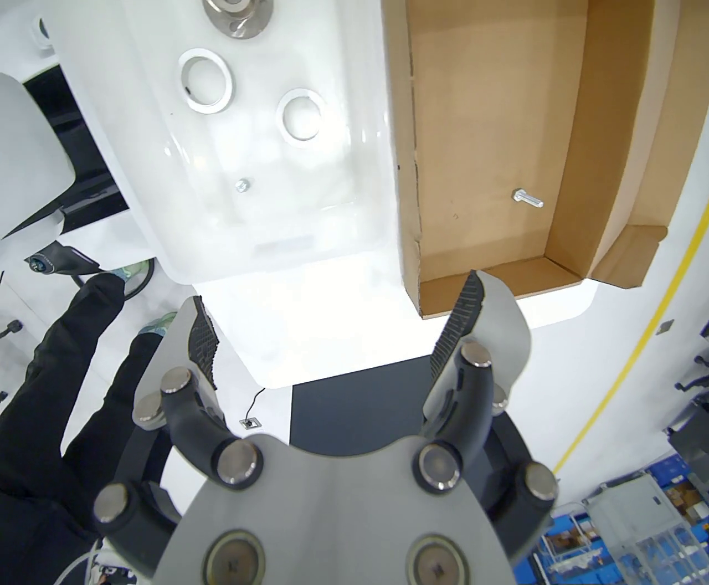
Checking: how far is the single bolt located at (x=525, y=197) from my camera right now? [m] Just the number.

0.297

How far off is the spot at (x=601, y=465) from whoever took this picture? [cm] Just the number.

303.9

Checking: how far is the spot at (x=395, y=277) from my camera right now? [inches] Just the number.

14.5

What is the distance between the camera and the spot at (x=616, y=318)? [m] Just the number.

1.557

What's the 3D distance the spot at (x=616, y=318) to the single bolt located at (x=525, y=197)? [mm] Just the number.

2015

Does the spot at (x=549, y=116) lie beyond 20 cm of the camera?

Yes

